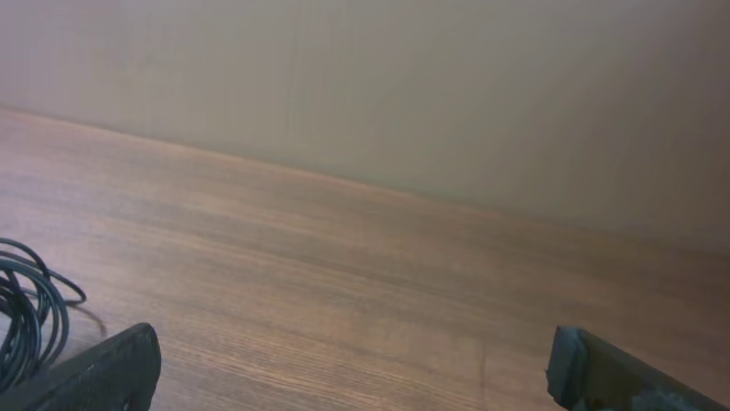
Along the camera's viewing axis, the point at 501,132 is 58.2cm out.
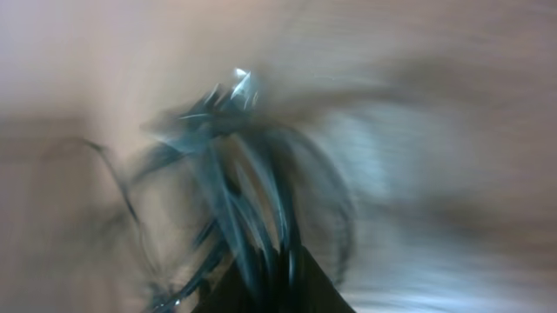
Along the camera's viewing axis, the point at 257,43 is 13.7cm out.
